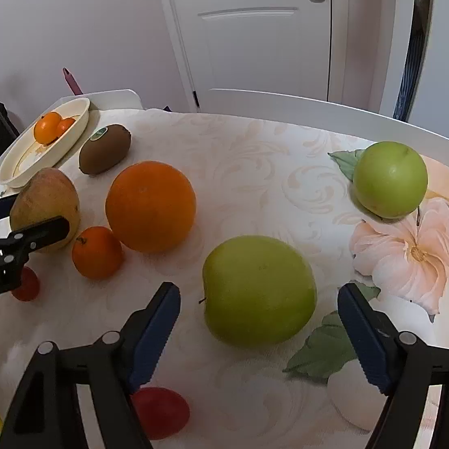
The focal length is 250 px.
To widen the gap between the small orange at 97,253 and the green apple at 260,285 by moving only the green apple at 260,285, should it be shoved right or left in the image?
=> Right
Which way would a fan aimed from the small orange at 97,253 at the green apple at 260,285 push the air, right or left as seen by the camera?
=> Right
